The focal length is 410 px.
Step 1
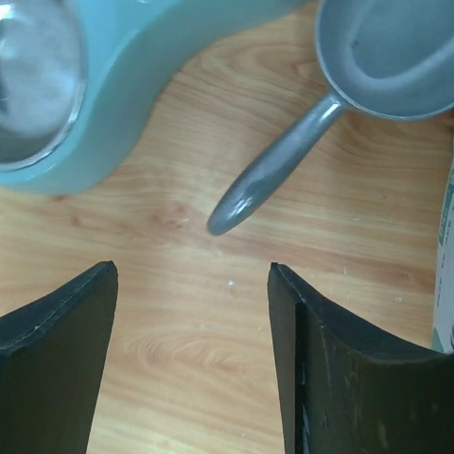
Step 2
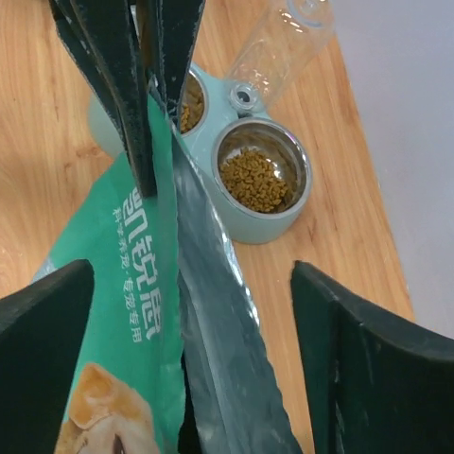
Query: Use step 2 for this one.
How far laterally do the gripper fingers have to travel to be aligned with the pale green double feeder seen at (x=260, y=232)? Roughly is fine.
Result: Right 76mm
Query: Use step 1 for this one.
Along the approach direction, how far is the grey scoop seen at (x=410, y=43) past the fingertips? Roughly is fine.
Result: 121mm
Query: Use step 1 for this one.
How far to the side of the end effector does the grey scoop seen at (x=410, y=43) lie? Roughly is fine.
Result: Right 111mm
